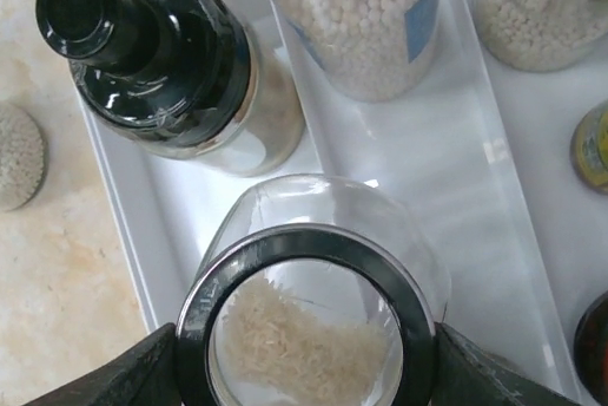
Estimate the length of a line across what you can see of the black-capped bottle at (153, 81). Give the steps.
Physical size ≈ 5.5 cm
Edge pixels: (109, 125), (227, 9)
Apparent size = sqrt((227 - 109)^2 + (125 - 9)^2) = 165 px
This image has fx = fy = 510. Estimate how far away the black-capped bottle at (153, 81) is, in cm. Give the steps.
Distance from the camera = focal length * physical size / apparent size = 510 * 5.5 / 165 = 17.0 cm
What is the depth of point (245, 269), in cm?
13.1
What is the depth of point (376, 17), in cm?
16.3
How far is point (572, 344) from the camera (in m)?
0.251
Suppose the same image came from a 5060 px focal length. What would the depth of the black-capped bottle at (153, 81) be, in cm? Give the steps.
Distance from the camera = focal length * physical size / apparent size = 5060 * 5.5 / 165 = 168.7 cm
